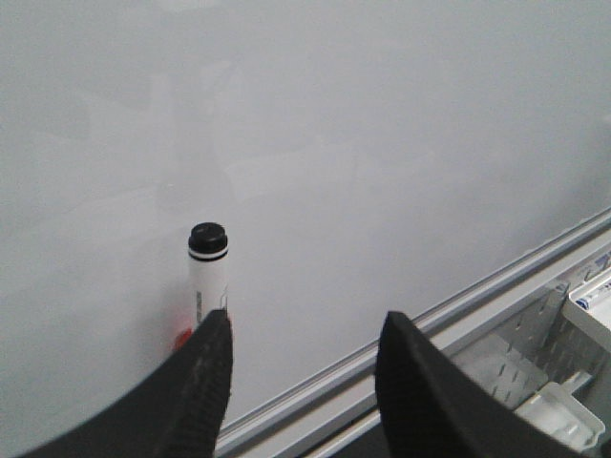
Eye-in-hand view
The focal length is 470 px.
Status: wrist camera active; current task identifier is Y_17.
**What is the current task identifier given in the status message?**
The current task identifier is Y_17.

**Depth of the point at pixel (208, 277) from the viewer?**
18.4 cm

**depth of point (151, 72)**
15.7 cm

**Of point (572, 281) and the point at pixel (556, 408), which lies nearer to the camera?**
point (572, 281)

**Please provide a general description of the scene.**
A pale, smooth surface fills most of the view, with a white cylindrical object with a black top and a small red item near it. Two dark gripper fingers extend in from the bottom edge. A metallic rail runs diagonally along the edge of the surface, with some light-coloured items beyond it at the right.

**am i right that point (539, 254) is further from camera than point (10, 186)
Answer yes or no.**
yes

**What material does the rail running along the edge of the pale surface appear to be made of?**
Metal

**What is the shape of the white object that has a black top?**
Cylindrical

